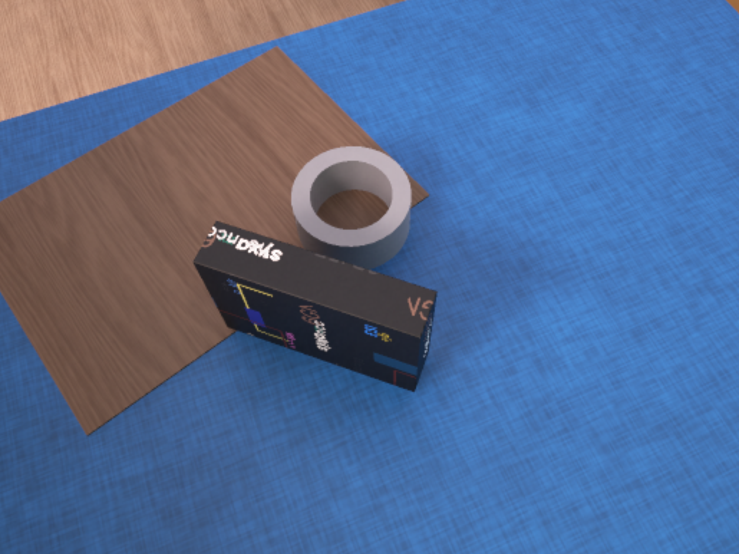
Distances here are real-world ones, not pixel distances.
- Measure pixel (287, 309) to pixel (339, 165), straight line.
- 18 centimetres
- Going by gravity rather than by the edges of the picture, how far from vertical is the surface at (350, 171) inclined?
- 0 degrees
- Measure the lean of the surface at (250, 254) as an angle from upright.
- 90 degrees
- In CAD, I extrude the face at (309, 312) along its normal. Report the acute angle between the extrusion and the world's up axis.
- 90 degrees
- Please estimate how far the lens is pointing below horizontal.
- 63 degrees
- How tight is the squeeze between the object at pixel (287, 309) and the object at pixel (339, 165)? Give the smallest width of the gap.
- 5 centimetres
